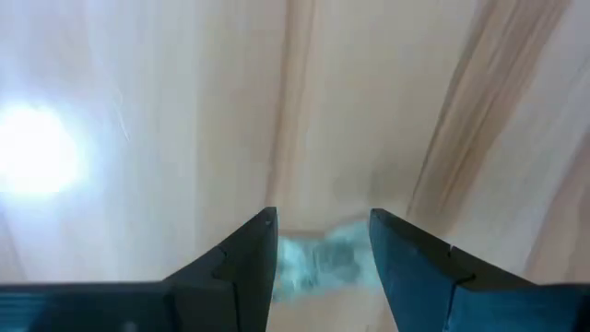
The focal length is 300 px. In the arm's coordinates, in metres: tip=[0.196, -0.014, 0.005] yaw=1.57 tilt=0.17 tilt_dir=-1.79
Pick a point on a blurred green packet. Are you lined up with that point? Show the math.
Blurred green packet: at (318, 263)
Going straight down, the gripper lands at: (327, 207)
Offset right in the image ≈ -0.003 m
Offset up in the image ≈ -0.028 m
Image right, in the arm's axes = (cos(yaw), sin(yaw)) = (cos(1.57), sin(1.57)) = (0.001, 1.000)
Image up, in the arm's axes = (-sin(yaw), cos(yaw)) = (-1.000, 0.001)
Move = offset right · image right + offset up · image up = -0.003 · (0.001, 1.000) + (-0.028) · (-1.000, 0.001) = (0.028, -0.003) m
Target = tip + move = (0.196, -0.014) + (0.028, -0.003) = (0.224, -0.017) m
Length of the move = √(0.028² + (-0.003)²) = 0.028 m
Lined up (within 0.02 m)? 0.028 ≥ 0.02, so no
